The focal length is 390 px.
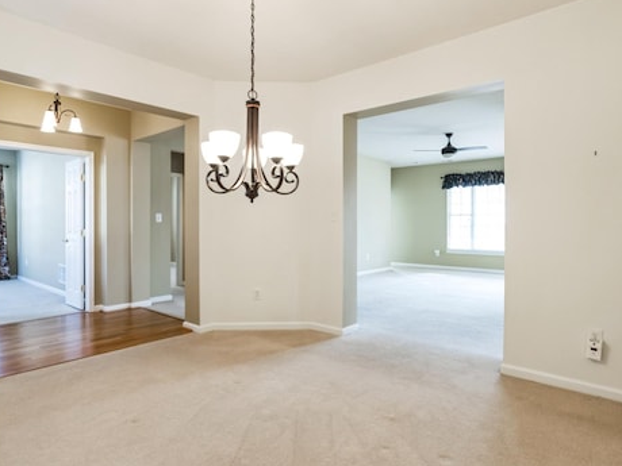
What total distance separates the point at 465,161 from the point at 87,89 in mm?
8212

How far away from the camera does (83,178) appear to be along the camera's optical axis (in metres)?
4.99

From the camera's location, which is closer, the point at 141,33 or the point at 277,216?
the point at 141,33

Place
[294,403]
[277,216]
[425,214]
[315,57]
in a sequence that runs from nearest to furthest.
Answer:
[294,403] < [315,57] < [277,216] < [425,214]

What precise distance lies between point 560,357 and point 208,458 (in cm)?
245

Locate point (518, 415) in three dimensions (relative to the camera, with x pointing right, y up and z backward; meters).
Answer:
(1.22, -1.08, -2.43)

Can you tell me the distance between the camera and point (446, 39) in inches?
128

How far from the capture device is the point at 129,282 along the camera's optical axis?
521 centimetres

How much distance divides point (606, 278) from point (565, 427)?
1.03 meters

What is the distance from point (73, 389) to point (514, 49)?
13.1ft

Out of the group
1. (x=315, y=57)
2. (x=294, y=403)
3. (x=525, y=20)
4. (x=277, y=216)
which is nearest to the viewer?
(x=294, y=403)

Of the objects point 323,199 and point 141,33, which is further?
point 323,199

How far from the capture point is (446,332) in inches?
165

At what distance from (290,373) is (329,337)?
104 centimetres

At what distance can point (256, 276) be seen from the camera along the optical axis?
422 cm

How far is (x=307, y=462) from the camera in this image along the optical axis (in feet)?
6.19

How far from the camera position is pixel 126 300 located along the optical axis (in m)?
5.17

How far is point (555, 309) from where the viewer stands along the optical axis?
2.90m

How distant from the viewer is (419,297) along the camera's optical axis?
6143mm

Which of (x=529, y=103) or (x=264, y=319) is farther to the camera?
(x=264, y=319)

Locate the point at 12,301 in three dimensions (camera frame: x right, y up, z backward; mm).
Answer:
(-4325, -997, -5455)

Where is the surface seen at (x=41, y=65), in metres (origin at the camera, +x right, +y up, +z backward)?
(-2.04, 1.27, -2.83)

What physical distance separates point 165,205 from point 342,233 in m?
2.99
